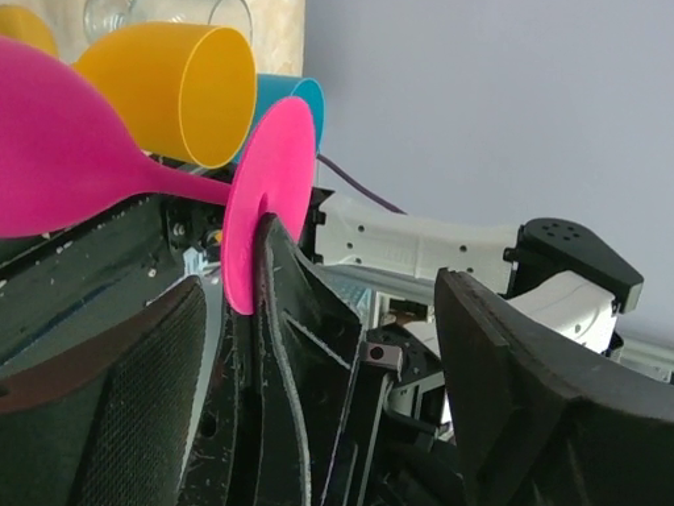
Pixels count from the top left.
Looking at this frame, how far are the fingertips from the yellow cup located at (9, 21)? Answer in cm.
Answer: 34.2 centimeters
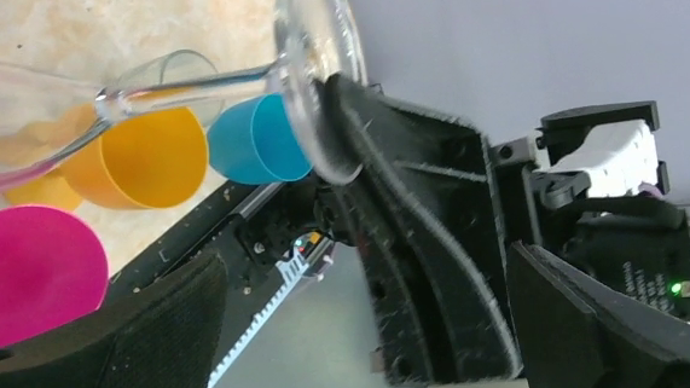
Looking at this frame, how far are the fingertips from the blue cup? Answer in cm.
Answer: 30.3 centimeters
